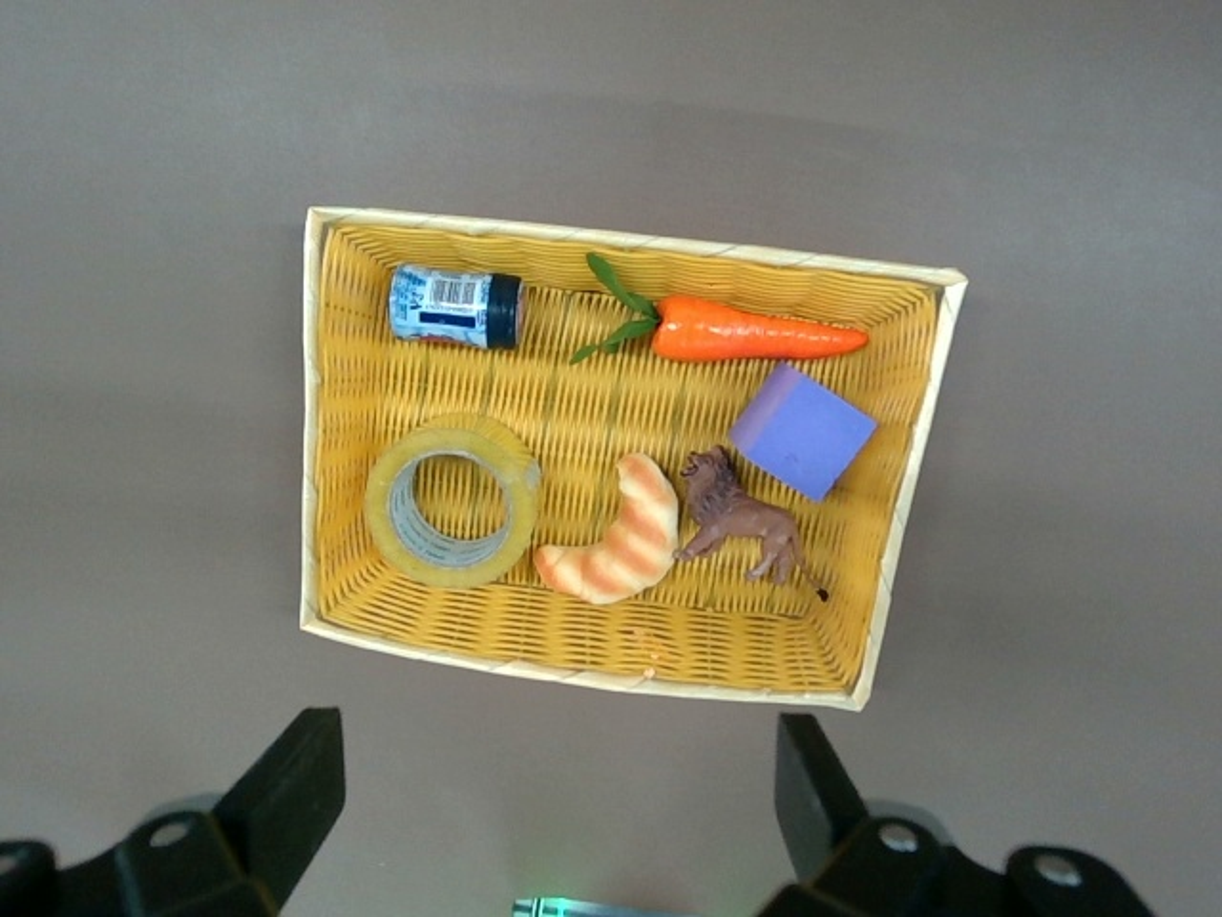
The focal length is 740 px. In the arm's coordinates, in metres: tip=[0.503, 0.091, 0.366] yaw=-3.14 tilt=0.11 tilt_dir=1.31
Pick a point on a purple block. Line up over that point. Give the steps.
Purple block: pixel (799, 430)
Where the gripper would land: (609, 432)
Gap right in the picture ≈ 0.119 m
Gap up in the picture ≈ 0.010 m
Picture right, in the arm's axes = (cos(yaw), sin(yaw)) = (cos(-3.14), sin(-3.14)) = (-1.000, -0.002)
Picture up, in the arm's axes = (-sin(yaw), cos(yaw)) = (0.002, -1.000)
Move = gap right * picture right + gap up * picture up = 0.119 * (-1.000, -0.002) + 0.010 * (0.002, -1.000) = (-0.119, -0.010) m
Goal = tip + move = (0.503, 0.091) + (-0.119, -0.010) = (0.384, 0.081) m
Length of the move = sqrt((-0.119)^2 + (-0.010)^2) = 0.119 m
Lined up before moving (within 0.02 m)? 0.119 >= 0.02, so no
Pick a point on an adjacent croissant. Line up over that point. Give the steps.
Adjacent croissant: pixel (631, 562)
Where the gripper would land: (609, 432)
Gap right in the picture ≈ 0.014 m
Gap up in the picture ≈ -0.085 m
Picture right, in the arm's axes = (cos(yaw), sin(yaw)) = (cos(-3.14), sin(-3.14)) = (-1.000, -0.002)
Picture up, in the arm's axes = (-sin(yaw), cos(yaw)) = (0.002, -1.000)
Move = gap right * picture right + gap up * picture up = 0.014 * (-1.000, -0.002) + (-0.085) * (0.002, -1.000) = (-0.014, 0.085) m
Goal = tip + move = (0.503, 0.091) + (-0.014, 0.085) = (0.489, 0.176) m
Length of the move = sqrt((-0.014)^2 + 0.085^2) = 0.086 m
Lined up before moving (within 0.02 m)? 0.086 >= 0.02, so no
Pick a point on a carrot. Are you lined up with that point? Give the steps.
Carrot: pixel (694, 329)
Where the gripper would land: (609, 432)
Gap right in the picture ≈ 0.054 m
Gap up in the picture ≈ 0.072 m
Picture right, in the arm's axes = (cos(yaw), sin(yaw)) = (cos(-3.14), sin(-3.14)) = (-1.000, -0.002)
Picture up, in the arm's axes = (-sin(yaw), cos(yaw)) = (0.002, -1.000)
Move = gap right * picture right + gap up * picture up = 0.054 * (-1.000, -0.002) + 0.072 * (0.002, -1.000) = (-0.054, -0.072) m
Goal = tip + move = (0.503, 0.091) + (-0.054, -0.072) = (0.449, 0.019) m
Length of the move = sqrt((-0.054)^2 + (-0.072)^2) = 0.090 m
Lined up (within 0.02 m)? 0.090 >= 0.02, so no
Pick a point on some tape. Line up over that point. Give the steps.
Tape: pixel (426, 554)
Where the gripper would land: (609, 432)
Gap right in the picture ≈ -0.123 m
Gap up in the picture ≈ -0.075 m
Picture right, in the arm's axes = (cos(yaw), sin(yaw)) = (cos(-3.14), sin(-3.14)) = (-1.000, -0.002)
Picture up, in the arm's axes = (-sin(yaw), cos(yaw)) = (0.002, -1.000)
Move = gap right * picture right + gap up * picture up = -0.123 * (-1.000, -0.002) + (-0.075) * (0.002, -1.000) = (0.123, 0.075) m
Goal = tip + move = (0.503, 0.091) + (0.123, 0.075) = (0.626, 0.166) m
Length of the move = sqrt(0.123^2 + 0.075^2) = 0.144 m
Lined up before moving (within 0.02 m)? 0.144 >= 0.02, so no
